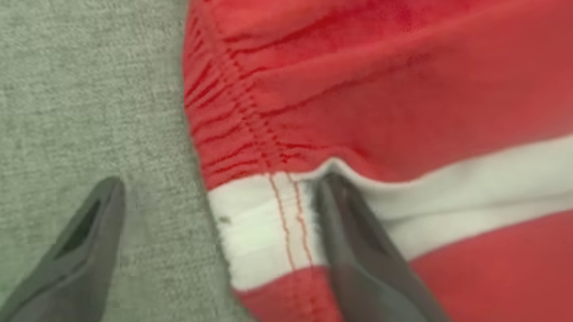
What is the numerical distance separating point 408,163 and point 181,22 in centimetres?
6.4

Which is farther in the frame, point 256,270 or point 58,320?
point 256,270

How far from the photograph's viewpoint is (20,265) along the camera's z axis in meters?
0.09

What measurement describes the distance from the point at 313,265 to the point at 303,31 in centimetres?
4.9

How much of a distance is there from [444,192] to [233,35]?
0.06 meters

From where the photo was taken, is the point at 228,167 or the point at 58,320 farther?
the point at 228,167

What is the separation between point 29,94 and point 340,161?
69mm

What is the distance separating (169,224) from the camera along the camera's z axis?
0.10m

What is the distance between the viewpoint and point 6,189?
0.296 feet

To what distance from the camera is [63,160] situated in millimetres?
96

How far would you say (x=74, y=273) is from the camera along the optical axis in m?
0.08

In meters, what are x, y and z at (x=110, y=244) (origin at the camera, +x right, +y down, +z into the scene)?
(-0.033, 0.016, 0.088)

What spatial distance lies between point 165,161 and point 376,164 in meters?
0.05

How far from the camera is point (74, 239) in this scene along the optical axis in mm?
84

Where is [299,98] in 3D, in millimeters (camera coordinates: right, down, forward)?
(3, -13, 104)

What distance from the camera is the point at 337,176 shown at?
4.08 inches

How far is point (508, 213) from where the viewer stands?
0.12m

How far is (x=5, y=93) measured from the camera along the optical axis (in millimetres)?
98

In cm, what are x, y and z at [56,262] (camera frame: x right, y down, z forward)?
(-4.0, 1.8, 7.9)

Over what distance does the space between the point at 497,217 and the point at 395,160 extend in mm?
28

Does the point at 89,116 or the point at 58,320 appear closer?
the point at 58,320
